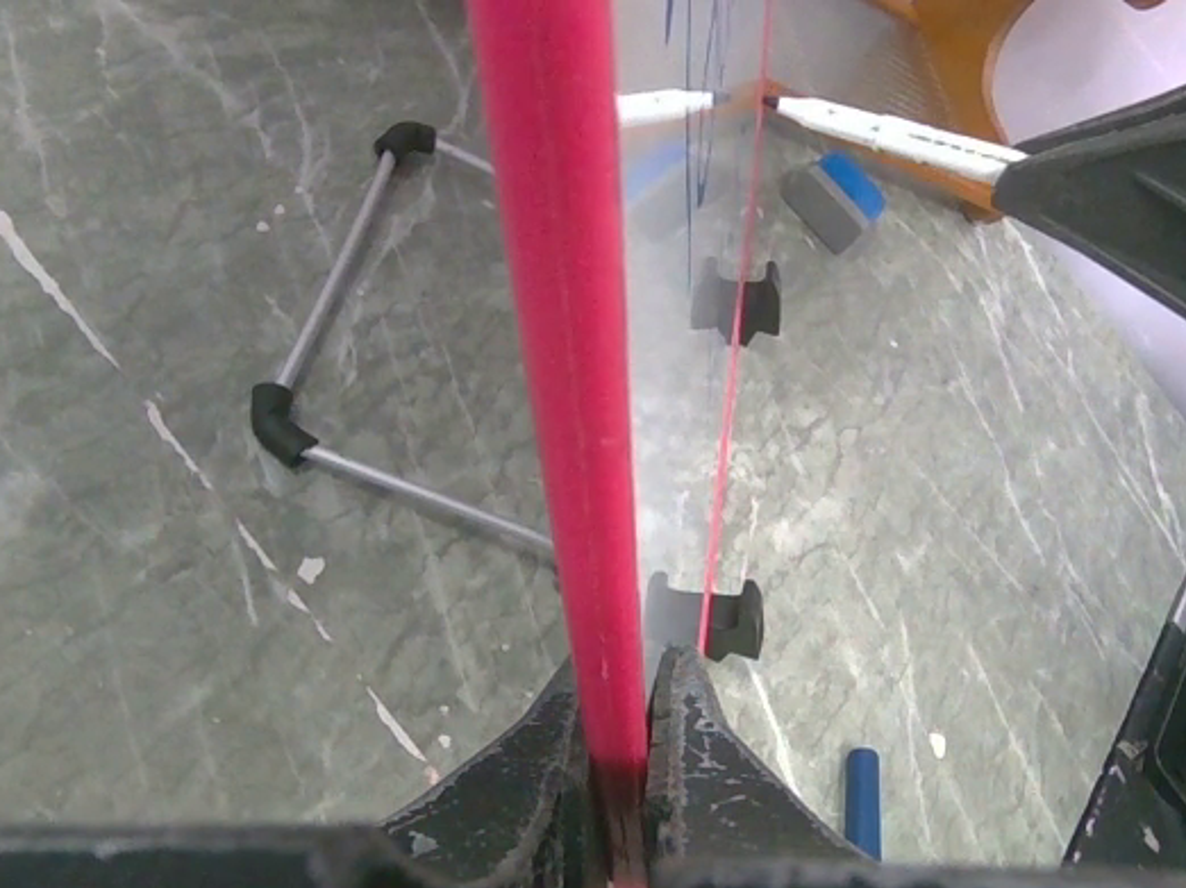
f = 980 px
Would the centre of the photo get closer to the blue-and-grey eraser located at column 832, row 194 if the blue-and-grey eraser located at column 832, row 194 were nudged slightly rightward? Answer: No
Stretching a string straight from the camera to each, which of the blue-and-grey eraser located at column 832, row 194 or the marker located at column 912, row 141 needs more string? Answer: The blue-and-grey eraser
Moving straight at a fixed speed, which of the marker located at column 912, row 141 or the blue-and-grey eraser located at column 832, row 194 would take the camera fewer seconds to touch? Answer: The marker
